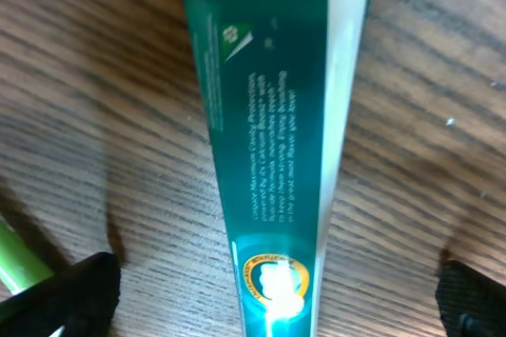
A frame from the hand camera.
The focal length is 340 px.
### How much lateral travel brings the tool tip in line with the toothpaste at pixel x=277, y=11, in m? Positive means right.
0.001

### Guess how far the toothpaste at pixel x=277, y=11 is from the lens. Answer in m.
0.056

